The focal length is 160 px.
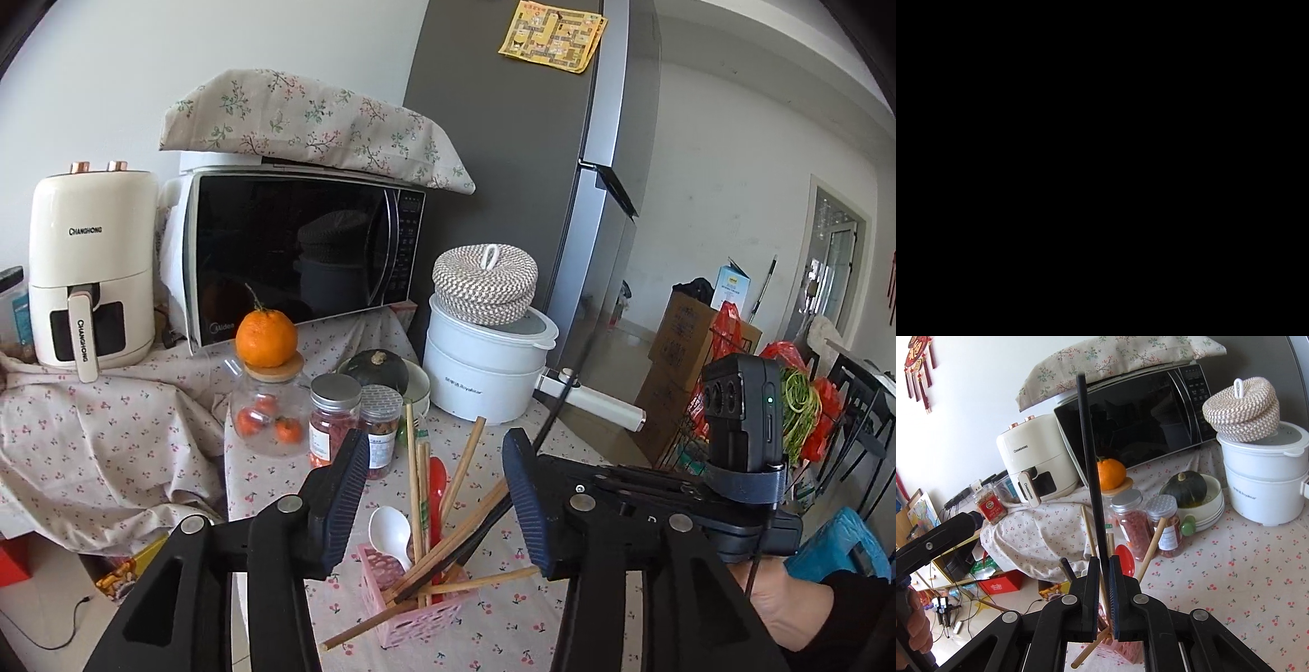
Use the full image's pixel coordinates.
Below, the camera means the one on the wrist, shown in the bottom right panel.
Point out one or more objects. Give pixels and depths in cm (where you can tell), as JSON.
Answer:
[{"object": "long black chopstick", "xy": [1088, 470]}, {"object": "cherry-print worktop", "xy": [1244, 582], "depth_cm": 24.6}]

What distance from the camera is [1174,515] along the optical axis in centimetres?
33.4

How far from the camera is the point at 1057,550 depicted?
0.660 m

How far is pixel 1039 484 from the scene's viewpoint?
614 millimetres

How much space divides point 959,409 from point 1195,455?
1.125 metres

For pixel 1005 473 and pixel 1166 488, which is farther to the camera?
pixel 1005 473

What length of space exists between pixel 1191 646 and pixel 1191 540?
0.365 metres

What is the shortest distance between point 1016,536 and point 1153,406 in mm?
621

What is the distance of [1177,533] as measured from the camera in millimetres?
343

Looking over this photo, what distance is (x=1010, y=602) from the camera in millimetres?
863

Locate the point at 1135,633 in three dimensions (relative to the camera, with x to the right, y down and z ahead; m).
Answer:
(0.013, 0.050, 0.065)

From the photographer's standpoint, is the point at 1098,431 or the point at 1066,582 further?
the point at 1066,582

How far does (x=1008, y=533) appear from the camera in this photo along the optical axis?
64.4 cm

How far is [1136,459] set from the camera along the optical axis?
0.538 m

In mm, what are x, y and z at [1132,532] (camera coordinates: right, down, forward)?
(55, 42, 357)

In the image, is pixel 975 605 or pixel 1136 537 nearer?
pixel 1136 537

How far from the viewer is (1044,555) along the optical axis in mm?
665

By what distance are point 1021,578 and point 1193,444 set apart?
3.465ft
